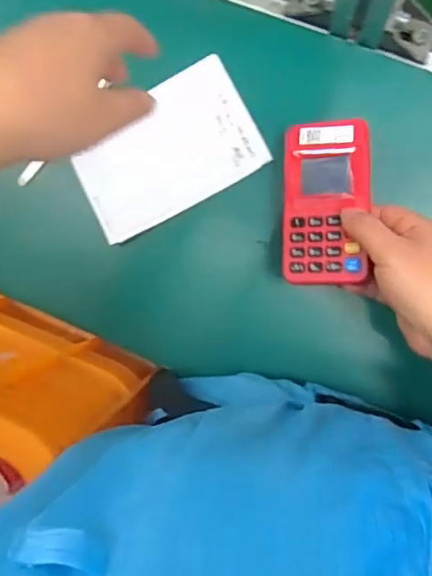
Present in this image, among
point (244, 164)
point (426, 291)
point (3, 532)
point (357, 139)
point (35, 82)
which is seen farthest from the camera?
point (244, 164)

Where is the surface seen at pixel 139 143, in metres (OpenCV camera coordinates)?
(-0.062, -0.118, 0.466)

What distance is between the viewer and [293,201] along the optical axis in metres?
0.445

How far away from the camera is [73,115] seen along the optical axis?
10.24 inches

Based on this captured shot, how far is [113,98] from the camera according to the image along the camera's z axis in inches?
11.00

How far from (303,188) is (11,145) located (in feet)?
0.816

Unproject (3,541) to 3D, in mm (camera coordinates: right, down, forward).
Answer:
(-70, 82, 199)

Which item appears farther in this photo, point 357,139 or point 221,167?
point 221,167

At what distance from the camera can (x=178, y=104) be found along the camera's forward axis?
0.470 meters

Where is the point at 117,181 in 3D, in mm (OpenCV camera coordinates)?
(-80, -87, 471)

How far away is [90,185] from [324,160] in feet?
0.624

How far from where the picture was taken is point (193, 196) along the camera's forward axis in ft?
1.568

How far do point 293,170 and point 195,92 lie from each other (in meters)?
0.106

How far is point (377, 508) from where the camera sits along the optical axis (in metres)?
0.229

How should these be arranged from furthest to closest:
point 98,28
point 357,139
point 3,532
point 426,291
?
point 357,139
point 426,291
point 98,28
point 3,532

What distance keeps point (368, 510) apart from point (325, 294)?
306 mm

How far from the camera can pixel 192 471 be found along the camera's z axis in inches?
9.38

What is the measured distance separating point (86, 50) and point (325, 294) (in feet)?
1.061

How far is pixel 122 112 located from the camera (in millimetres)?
289

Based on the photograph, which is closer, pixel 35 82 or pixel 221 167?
pixel 35 82

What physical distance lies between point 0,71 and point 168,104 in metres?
0.250

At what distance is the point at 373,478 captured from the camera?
251 mm

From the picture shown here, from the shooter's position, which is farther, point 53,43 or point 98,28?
point 98,28
